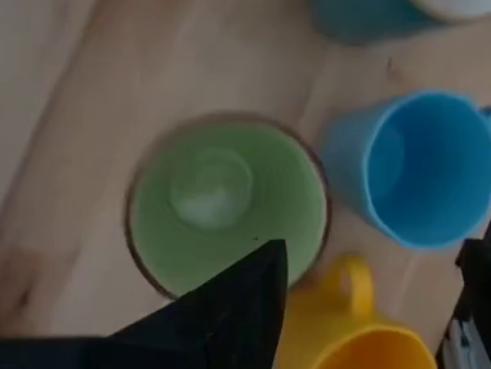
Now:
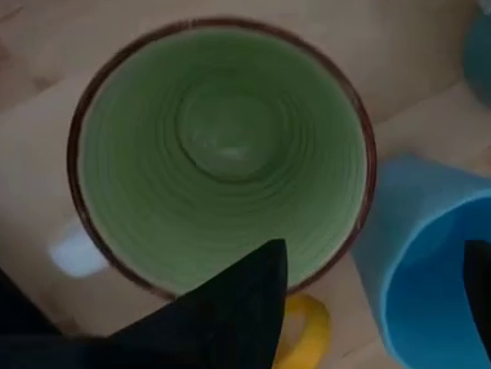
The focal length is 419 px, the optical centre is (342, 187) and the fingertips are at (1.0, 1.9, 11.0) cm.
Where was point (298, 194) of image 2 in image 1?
[283, 204]
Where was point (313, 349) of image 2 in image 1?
[367, 286]
